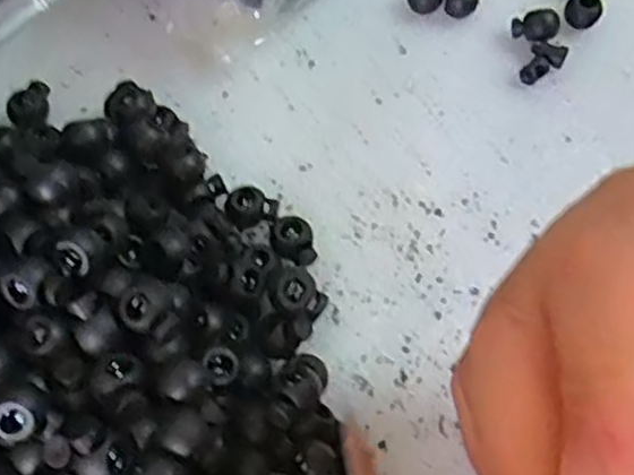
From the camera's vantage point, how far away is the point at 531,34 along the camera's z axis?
328 millimetres

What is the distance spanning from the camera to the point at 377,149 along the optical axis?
30.6 cm

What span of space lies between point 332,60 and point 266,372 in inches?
5.63

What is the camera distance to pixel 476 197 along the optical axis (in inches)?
11.69

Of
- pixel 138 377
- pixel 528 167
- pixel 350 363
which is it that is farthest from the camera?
pixel 528 167

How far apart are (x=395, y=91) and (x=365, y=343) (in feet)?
0.366

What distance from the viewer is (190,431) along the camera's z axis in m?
0.215

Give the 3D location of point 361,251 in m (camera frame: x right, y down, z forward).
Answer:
(0.016, 0.005, 0.285)

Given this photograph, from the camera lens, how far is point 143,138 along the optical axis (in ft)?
0.907

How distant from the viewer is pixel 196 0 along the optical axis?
1.040 feet

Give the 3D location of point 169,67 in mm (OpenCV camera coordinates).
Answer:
(-61, -70, 323)

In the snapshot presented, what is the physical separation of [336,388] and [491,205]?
0.308 feet

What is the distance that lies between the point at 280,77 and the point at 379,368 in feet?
0.432

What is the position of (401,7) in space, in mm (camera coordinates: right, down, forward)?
(37, -102, 343)

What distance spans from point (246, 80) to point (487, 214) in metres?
0.113

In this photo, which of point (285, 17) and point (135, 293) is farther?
point (285, 17)

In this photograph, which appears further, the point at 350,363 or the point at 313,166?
the point at 313,166

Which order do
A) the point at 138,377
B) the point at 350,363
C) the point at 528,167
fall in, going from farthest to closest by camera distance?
the point at 528,167 → the point at 350,363 → the point at 138,377

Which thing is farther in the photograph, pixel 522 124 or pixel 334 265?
pixel 522 124

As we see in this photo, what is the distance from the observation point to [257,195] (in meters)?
0.287

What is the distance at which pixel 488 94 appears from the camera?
0.319 m

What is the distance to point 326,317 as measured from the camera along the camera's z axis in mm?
273

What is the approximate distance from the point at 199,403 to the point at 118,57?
6.73 inches
